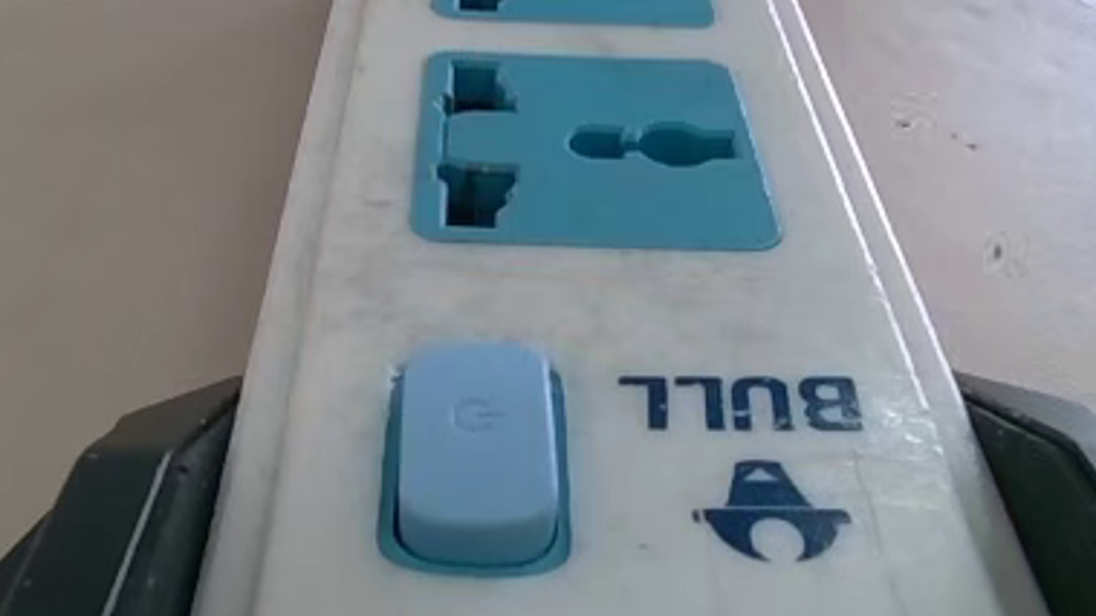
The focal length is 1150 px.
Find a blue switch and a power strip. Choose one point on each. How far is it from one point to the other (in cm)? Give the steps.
Blue switch: pixel (478, 426), depth ≈ 7.9 cm
Power strip: pixel (620, 591), depth ≈ 7.2 cm
Gap across the image ≈ 1.3 cm
Depth gap = 7.9 − 7.2 = 0.7 cm
Distance = √(gap across the image² + depth gap²) = √(1.3² + 0.7²) = 1.5 cm
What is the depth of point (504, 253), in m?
0.10
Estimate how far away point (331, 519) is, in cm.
7.5
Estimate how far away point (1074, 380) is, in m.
0.14
